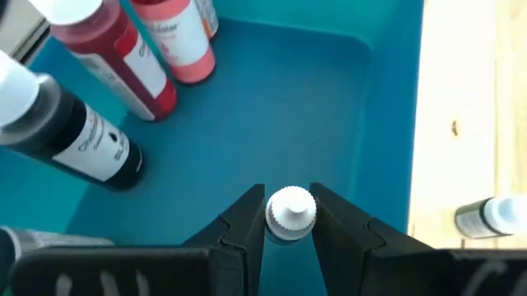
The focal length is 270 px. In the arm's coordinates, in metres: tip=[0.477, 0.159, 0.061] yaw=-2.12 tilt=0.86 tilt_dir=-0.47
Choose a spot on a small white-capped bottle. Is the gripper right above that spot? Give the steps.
Small white-capped bottle: at (290, 211)
Spot straight below the gripper: (290, 197)
Offset right in the image ≈ -0.001 m
Offset up in the image ≈ -0.012 m
Image right, in the arm's axes = (cos(yaw), sin(yaw)) = (cos(-2.12), sin(-2.12)) = (-0.522, -0.853)
Image up, in the arm's axes = (-sin(yaw), cos(yaw)) = (0.853, -0.522)
Move = offset right × image right + offset up × image up = -0.001 × (-0.522, -0.853) + (-0.012) × (0.853, -0.522) = (-0.010, 0.007) m
Target = tip + move = (0.477, 0.159) + (-0.010, 0.007) = (0.467, 0.166) m
Distance to move = √((-0.010)² + 0.007²) = 0.012 m
Lined up (within 0.02 m)? 0.012 < 0.02, so yes
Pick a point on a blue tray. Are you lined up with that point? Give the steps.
Blue tray: at (330, 107)
Spot straight below the gripper: (290, 197)
Offset right in the image ≈ 0.031 m
Offset up in the image ≈ 0.082 m
Image right, in the arm's axes = (cos(yaw), sin(yaw)) = (cos(-2.12), sin(-2.12)) = (-0.522, -0.853)
Image up, in the arm's axes = (-sin(yaw), cos(yaw)) = (0.853, -0.522)
Move = offset right × image right + offset up × image up = 0.031 × (-0.522, -0.853) + 0.082 × (0.853, -0.522) = (0.054, -0.069) m
Target = tip + move = (0.477, 0.159) + (0.054, -0.069) = (0.531, 0.090) m
Distance to move = √(0.054² + (-0.069)²) = 0.088 m
Lined up (within 0.02 m)? 0.088 ≥ 0.02, so no
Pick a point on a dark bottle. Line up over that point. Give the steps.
Dark bottle: at (78, 135)
Spot straight below the gripper: (290, 197)
Offset right in the image ≈ -0.096 m
Offset up in the image ≈ 0.029 m
Image right, in the arm's axes = (cos(yaw), sin(yaw)) = (cos(-2.12), sin(-2.12)) = (-0.522, -0.853)
Image up, in the arm's axes = (-sin(yaw), cos(yaw)) = (0.853, -0.522)
Move = offset right × image right + offset up × image up = -0.096 × (-0.522, -0.853) + 0.029 × (0.853, -0.522) = (0.075, 0.067) m
Target = tip + move = (0.477, 0.159) + (0.075, 0.067) = (0.552, 0.226) m
Distance to move = √(0.075² + 0.067²) = 0.101 m
Lined up before moving (within 0.02 m)? 0.101 ≥ 0.02, so no
